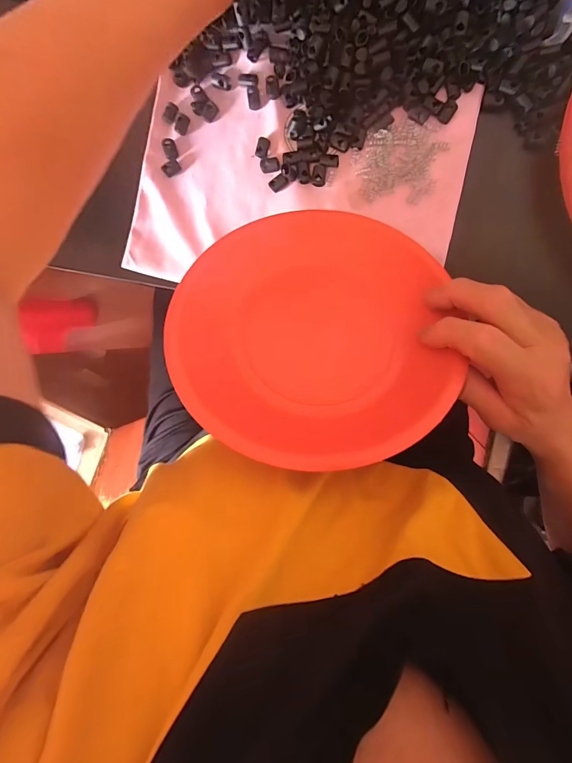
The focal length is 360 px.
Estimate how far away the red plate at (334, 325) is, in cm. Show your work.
Opposite edges: (165, 363), (468, 365)
Actual size: about 21.5 cm
Size in the image = sqrt((468 - 165)^2 + (365 - 363)^2) = 303 px
Distance from the camera = focal length * actual size / size in the image = 360 * 21.5 / 303 = 25.5 cm
